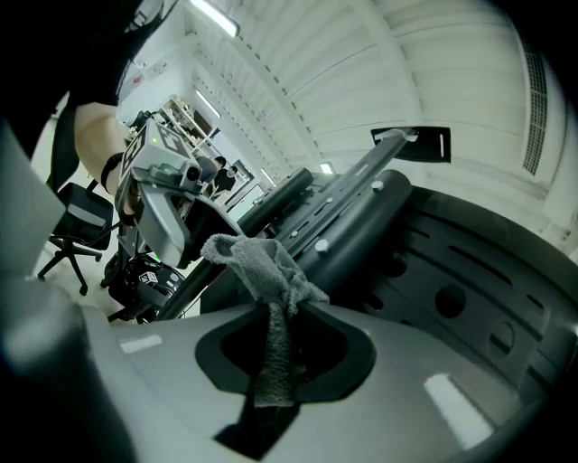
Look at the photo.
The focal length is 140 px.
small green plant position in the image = Not in view.
